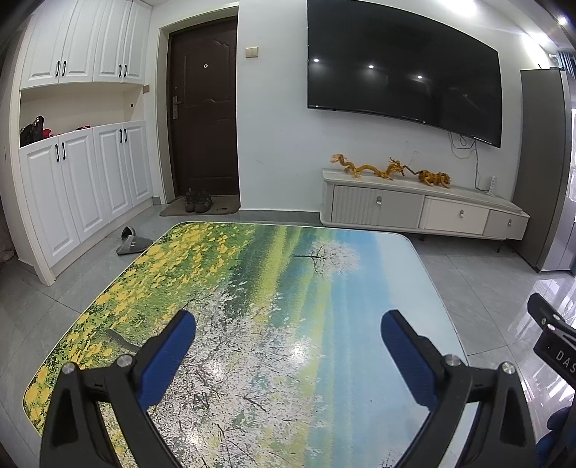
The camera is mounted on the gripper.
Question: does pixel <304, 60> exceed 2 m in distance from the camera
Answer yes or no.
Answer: No.

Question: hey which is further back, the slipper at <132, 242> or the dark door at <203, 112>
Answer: dark door

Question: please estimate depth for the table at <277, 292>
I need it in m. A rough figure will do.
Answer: 0.3

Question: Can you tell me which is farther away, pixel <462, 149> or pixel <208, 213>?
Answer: pixel <208, 213>

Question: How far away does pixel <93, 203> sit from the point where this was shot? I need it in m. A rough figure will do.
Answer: 1.4

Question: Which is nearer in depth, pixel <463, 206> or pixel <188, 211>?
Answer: pixel <463, 206>

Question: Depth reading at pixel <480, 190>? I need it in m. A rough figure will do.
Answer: 1.4

